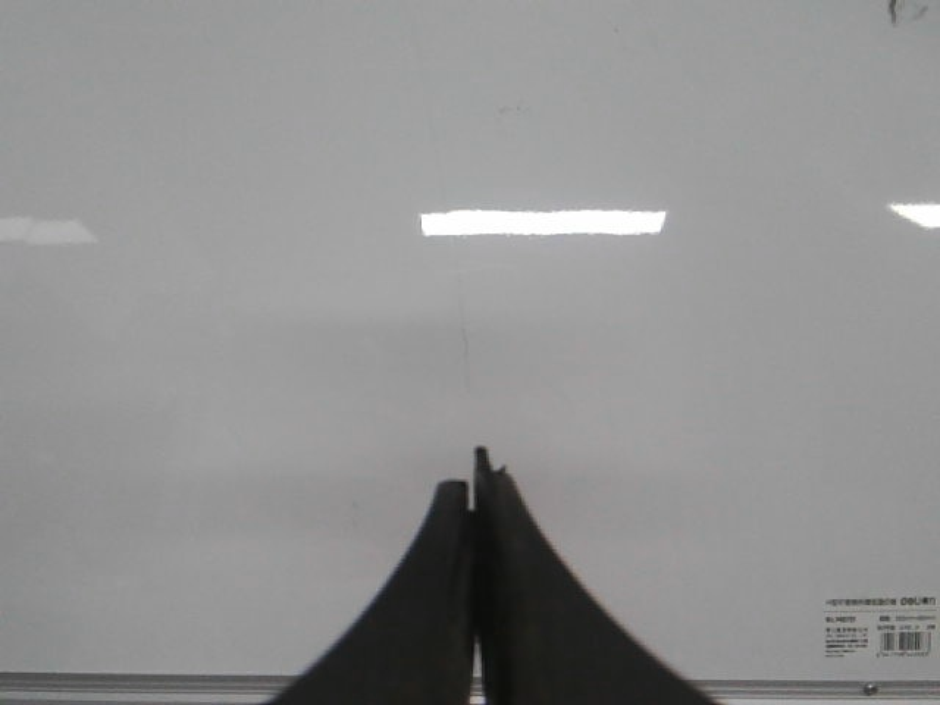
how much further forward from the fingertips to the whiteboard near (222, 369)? 19 centimetres in the pointing direction.
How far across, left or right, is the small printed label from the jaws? Roughly 18 centimetres to the right.
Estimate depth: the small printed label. Roughly 33 centimetres from the viewpoint.
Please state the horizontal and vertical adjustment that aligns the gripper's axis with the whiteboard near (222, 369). The gripper should go 11 centimetres to the left and 5 centimetres down.
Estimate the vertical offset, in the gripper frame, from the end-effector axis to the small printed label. That's 17 centimetres down, gripper frame.
